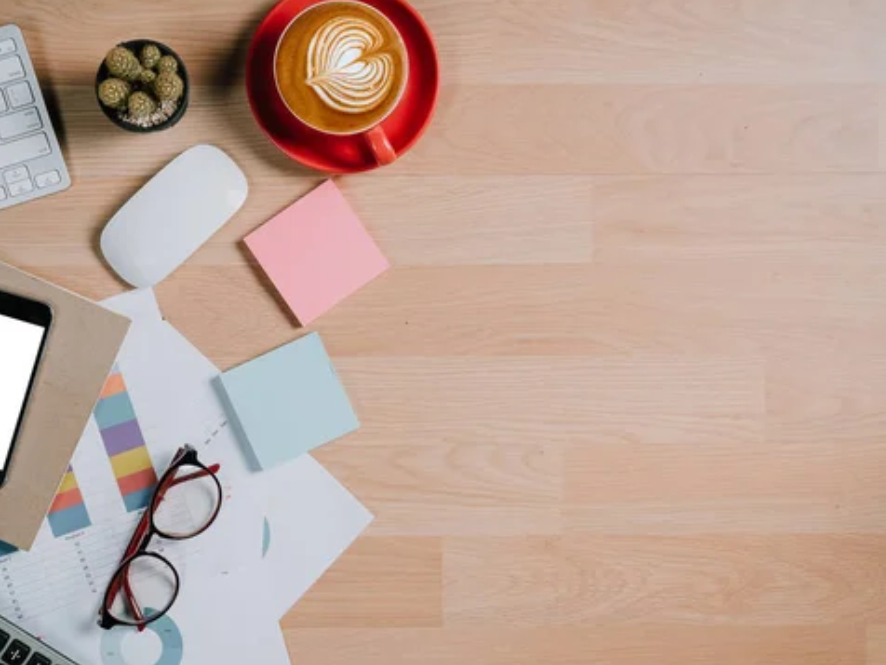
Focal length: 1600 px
Q1. The black plant pot at (179, 105) and the pink sticky note at (317, 252): distance, in meters?
A1. Somewhere around 0.14 meters.

Q2. Depth reading at the pink sticky note at (317, 252), in meters?
A2. It's roughly 1.13 meters from the lens.

Q3. How far is the surface at (21, 53) from me, looking through this camera, in meters?
A3. Around 1.11 meters.

Q4. Guess how far the white wireless mouse is from the lens. (in meters)
A4. The depth is 1.11 meters.

Q5. What's the 3D distance the eyeglasses at (168, 522) to the white wireless mouse at (174, 215), in meters?
A5. I get 0.22 meters.

Q6. How far from the camera would you say the black plant pot is, in meters?
A6. It's roughly 1.10 meters from the lens.

Q7. Can you measure the surface at (21, 53) to the blue sticky note at (289, 401), in meters?
A7. Around 0.31 meters.

